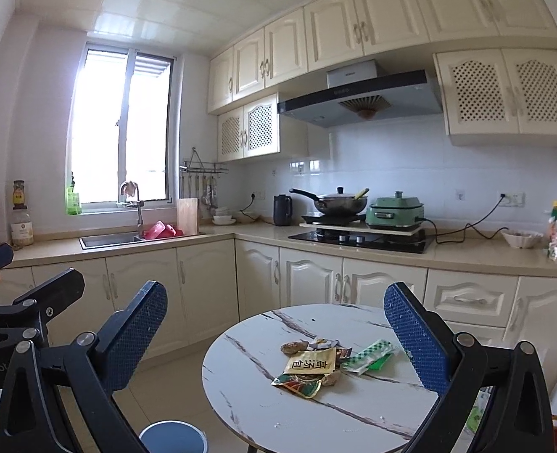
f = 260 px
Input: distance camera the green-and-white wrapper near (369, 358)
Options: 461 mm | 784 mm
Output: 461 mm
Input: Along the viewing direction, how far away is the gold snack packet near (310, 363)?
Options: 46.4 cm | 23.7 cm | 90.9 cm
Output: 46.4 cm
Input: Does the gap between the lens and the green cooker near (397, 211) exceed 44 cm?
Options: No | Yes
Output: Yes
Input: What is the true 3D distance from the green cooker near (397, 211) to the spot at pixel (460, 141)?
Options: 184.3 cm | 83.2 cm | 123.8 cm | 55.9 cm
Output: 55.9 cm
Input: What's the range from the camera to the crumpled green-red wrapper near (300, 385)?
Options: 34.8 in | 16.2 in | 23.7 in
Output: 16.2 in
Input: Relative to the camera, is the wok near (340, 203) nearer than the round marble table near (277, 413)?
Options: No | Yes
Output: No
